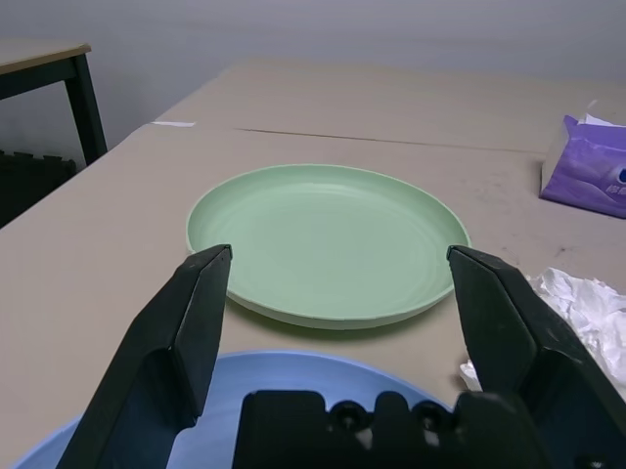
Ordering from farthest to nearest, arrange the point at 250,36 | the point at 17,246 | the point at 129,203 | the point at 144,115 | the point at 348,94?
the point at 144,115 > the point at 250,36 > the point at 348,94 > the point at 129,203 > the point at 17,246

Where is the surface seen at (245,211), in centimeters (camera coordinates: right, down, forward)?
(-5.4, -1.7, 30.1)

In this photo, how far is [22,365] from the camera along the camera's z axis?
18.1 cm

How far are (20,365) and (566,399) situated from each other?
0.220 m

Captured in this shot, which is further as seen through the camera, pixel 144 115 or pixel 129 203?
pixel 144 115

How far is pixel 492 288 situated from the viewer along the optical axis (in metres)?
0.095

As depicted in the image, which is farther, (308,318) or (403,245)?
(403,245)

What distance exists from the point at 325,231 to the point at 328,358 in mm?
135

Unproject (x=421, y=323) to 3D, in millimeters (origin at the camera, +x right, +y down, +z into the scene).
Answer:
(60, 52, 220)

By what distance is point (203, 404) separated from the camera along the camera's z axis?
0.090m

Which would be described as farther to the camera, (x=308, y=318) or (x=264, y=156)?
(x=264, y=156)

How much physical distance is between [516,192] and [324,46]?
91.1 centimetres

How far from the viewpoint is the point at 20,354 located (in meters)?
0.187

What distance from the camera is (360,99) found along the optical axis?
659 mm

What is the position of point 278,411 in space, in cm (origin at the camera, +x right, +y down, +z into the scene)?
(-0.6, 2.8, 6.0)

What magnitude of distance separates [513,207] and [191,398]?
340 mm

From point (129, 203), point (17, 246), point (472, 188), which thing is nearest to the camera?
point (17, 246)

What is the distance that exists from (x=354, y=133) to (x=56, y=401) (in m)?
0.425

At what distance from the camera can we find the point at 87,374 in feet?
0.586

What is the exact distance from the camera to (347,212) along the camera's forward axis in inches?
12.27

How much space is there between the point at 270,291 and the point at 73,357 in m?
0.104

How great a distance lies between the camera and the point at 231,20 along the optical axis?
43.95 inches

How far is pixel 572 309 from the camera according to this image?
0.178 meters
